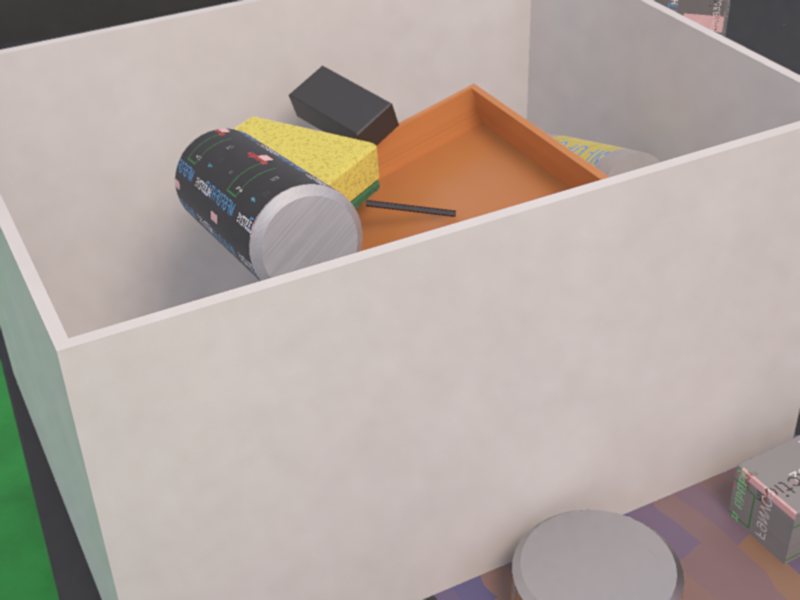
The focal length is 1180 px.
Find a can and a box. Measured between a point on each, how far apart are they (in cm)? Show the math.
Can: at (264, 205), depth ≈ 50.6 cm
Box: at (343, 107), depth ≈ 70.0 cm
Difference across the image ≈ 7.8 cm
Depth difference = 70.0 − 50.6 = 19.4 cm
Straight-line distance = √(difference across the image² + depth difference²) = √(7.8² + 19.4²) = 20.9 cm
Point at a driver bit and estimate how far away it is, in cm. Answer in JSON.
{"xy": [410, 208], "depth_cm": 65.5}
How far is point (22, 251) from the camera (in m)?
0.493
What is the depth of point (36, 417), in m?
0.689
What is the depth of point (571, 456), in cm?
61.2
